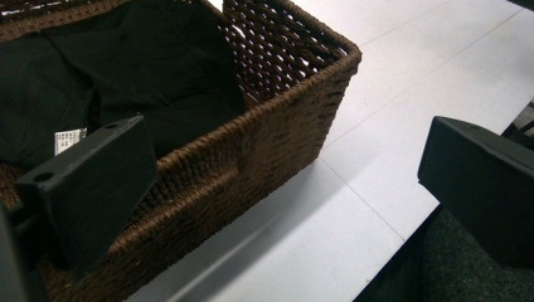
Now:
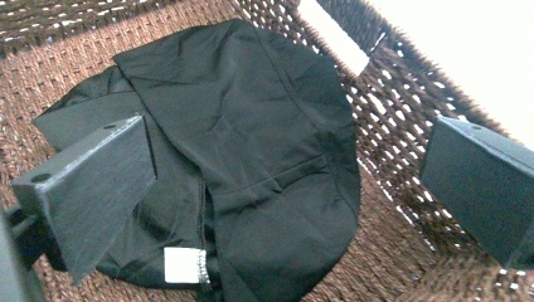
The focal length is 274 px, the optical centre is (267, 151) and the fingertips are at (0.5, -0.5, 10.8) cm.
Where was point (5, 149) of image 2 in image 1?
out of view
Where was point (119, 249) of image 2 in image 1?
[17, 139]
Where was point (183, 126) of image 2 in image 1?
[84, 56]
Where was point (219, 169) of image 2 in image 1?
[111, 82]
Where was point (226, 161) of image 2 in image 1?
[119, 80]
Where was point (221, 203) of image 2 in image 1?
[107, 101]
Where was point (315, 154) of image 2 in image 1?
[198, 76]
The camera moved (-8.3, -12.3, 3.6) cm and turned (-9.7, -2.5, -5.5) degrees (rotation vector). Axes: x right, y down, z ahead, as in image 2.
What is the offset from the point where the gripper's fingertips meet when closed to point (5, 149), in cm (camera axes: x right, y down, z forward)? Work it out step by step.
Same point in image 1: out of view, so can't triangulate
Depth ≈ 22.0 cm
Right of the camera ≈ -21.2 cm
Down from the camera ≈ -0.2 cm
From the fingertips = (right, down, depth) - fingertips = (-21.2, -0.2, 22.0) - (0.5, -0.5, 10.8) = (-21.7, 0.3, 11.2) cm
Would closing now pinch that exact spot? no
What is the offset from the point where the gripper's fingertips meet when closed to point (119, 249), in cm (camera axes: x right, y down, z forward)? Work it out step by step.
Same point in image 1: (17, 139)
Lens distortion: small
With the camera's turn undone = (17, 139) rotated by (9.7, 2.5, 5.5) degrees = (36, 70)
Parallax in y = 70 - 249 = -179 px
Pixels from centre = 70 - 151 = -81 px
Depth = (focal length × move down - pixels from centre × move ahead) / parallax = (274 × (-12.3) - (-81) × 3.6) / (-179) = (-3370.2 - (-291.6)) / (-179) = -3078.6 / (-179) = 17.2 cm
Right of the camera ≈ -9.4 cm
Down from the camera ≈ 6.3 cm
From the fingertips = (right, down, depth) - fingertips = (-9.4, 6.3, 17.2) - (0.5, -0.5, 10.8) = (-9.9, 6.8, 6.4) cm
Would closing now pinch that exact spot? no
